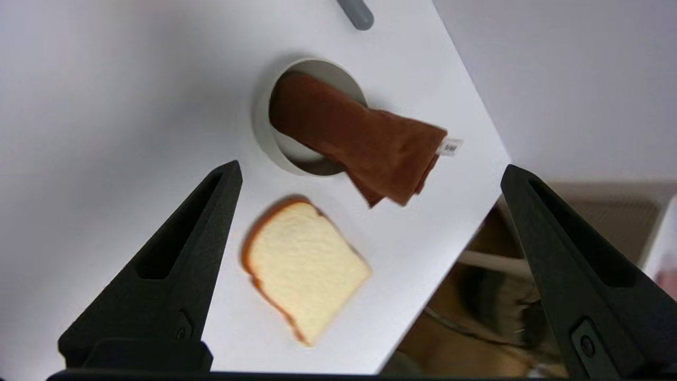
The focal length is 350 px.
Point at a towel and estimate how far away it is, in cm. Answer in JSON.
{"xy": [365, 139], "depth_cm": 30.8}
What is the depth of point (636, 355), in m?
0.066
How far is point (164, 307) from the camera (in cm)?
7.1
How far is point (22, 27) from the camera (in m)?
0.262
